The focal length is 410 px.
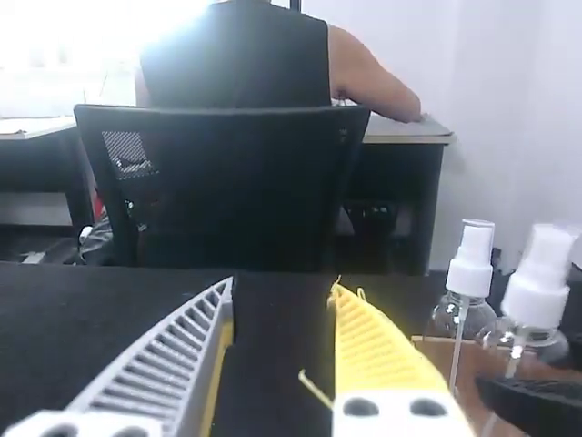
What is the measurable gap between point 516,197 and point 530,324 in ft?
5.080

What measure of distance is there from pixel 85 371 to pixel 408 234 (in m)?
1.459

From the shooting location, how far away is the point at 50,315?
0.393 m

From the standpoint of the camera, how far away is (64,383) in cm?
31.2

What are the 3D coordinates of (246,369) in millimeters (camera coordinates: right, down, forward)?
(-26, 123, 327)

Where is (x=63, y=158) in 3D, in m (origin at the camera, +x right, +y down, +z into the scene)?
(-0.843, -0.211, 1.615)

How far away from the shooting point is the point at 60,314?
395 mm

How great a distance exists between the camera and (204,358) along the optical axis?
0.094 meters

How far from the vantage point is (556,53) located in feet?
4.222

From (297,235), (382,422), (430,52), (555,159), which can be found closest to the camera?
(382,422)

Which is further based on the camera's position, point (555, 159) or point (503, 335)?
point (555, 159)

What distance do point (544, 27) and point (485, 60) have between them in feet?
0.675

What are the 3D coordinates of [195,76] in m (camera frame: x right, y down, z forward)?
(-0.154, -0.250, 0.761)

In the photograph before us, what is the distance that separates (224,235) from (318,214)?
17.4cm

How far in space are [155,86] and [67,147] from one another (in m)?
1.018

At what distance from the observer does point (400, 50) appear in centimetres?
164.5

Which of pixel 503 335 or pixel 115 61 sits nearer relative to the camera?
pixel 503 335

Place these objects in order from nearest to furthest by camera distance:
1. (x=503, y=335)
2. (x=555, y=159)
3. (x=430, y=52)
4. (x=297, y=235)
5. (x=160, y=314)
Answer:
(x=503, y=335), (x=160, y=314), (x=297, y=235), (x=555, y=159), (x=430, y=52)

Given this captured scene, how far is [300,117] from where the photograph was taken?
629mm

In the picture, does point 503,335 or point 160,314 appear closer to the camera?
point 503,335

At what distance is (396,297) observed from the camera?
1.400ft

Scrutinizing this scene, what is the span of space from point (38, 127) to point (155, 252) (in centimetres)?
109.0

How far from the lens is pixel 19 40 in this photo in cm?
174.3
